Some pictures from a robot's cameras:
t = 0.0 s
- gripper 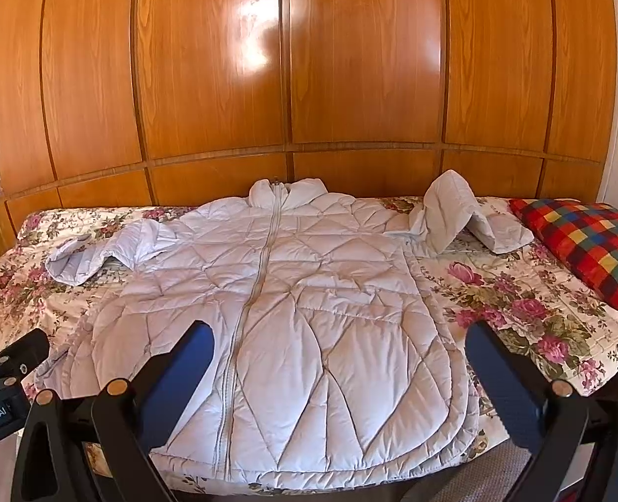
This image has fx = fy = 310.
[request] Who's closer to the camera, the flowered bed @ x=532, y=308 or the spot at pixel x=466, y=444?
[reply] the spot at pixel x=466, y=444
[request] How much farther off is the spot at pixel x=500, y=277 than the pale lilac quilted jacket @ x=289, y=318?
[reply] ~0.089 metres
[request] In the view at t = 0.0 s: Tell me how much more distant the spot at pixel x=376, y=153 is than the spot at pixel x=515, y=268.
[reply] ~0.277 metres
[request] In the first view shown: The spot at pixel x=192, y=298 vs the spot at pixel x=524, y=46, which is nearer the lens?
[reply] the spot at pixel x=192, y=298
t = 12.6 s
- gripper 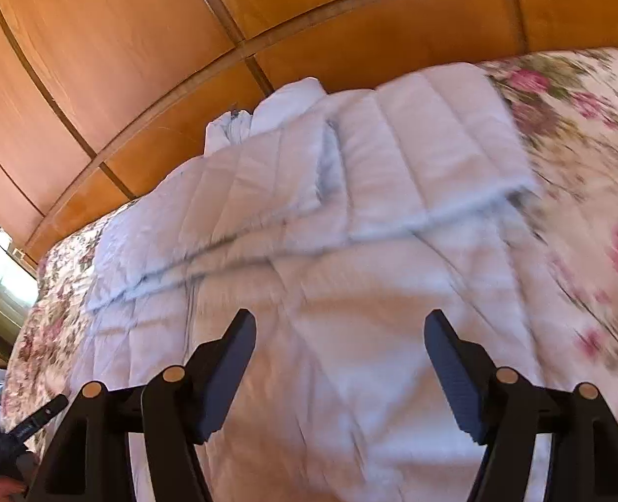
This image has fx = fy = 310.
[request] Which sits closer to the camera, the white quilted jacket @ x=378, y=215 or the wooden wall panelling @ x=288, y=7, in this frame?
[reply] the white quilted jacket
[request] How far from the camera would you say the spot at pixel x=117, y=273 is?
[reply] ~0.320 metres
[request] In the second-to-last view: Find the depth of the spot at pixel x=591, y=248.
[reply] ~0.399 metres
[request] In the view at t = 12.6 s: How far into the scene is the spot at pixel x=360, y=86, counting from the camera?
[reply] ~0.391 metres
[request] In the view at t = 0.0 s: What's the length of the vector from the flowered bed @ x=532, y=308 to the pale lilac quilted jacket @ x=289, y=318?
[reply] ~0.364 metres
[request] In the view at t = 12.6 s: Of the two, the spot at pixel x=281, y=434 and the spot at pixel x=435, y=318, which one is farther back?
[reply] the spot at pixel x=281, y=434
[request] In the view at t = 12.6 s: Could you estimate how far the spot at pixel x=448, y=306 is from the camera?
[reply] ~0.145 metres
